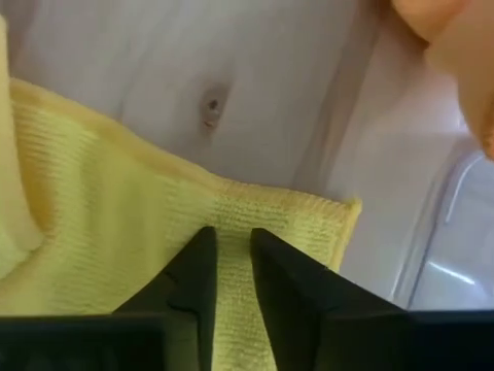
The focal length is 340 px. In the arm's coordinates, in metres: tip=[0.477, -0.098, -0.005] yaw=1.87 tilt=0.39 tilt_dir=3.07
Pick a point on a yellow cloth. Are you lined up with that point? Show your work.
Yellow cloth: pixel (122, 200)
Spot straight below the gripper: (241, 242)
Offset right in the image ≈ -0.036 m
Offset up in the image ≈ 0.014 m
Image right, in the arm's axes = (cos(yaw), sin(yaw)) = (cos(1.87), sin(1.87)) = (-0.295, 0.956)
Image up, in the arm's axes = (-sin(yaw), cos(yaw)) = (-0.956, -0.295)
Move = offset right × image right + offset up × image up = -0.036 × (-0.295, 0.956) + 0.014 × (-0.956, -0.295) = (-0.003, -0.039) m
Goal = tip + move = (0.477, -0.098) + (-0.003, -0.039) = (0.474, -0.137) m
Length of the move = √((-0.003)² + (-0.039)²) = 0.039 m
Lined up (within 0.02 m)? 0.039 ≥ 0.02, so no
